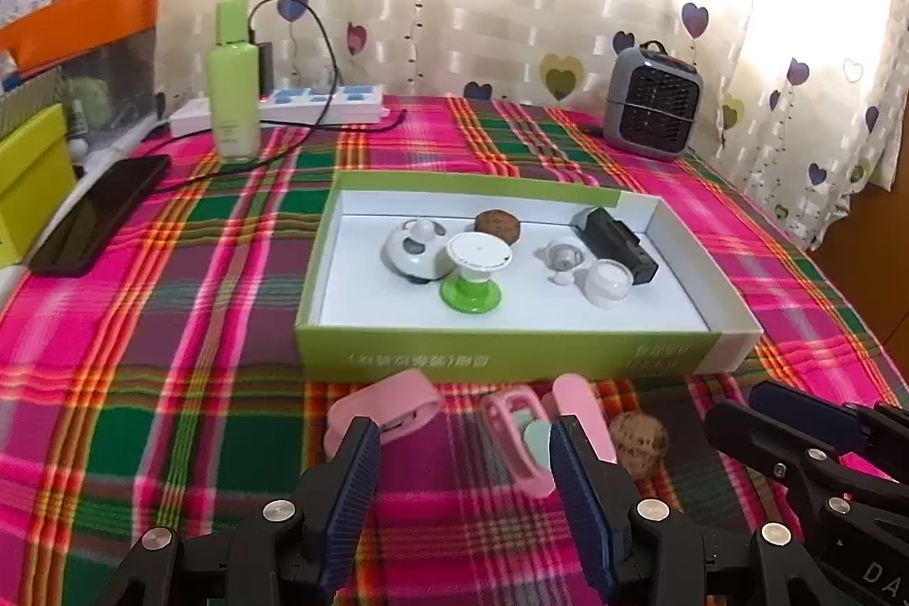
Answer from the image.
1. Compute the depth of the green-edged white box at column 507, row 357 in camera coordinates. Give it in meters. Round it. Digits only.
0.18
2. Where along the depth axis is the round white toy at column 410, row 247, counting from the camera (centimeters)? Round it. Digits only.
23
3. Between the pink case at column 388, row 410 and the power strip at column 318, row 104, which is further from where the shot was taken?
power strip
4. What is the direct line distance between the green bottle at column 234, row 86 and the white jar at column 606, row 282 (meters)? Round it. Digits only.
0.33
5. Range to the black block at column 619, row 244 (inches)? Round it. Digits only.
10
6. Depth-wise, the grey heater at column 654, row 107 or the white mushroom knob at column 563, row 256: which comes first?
white mushroom knob
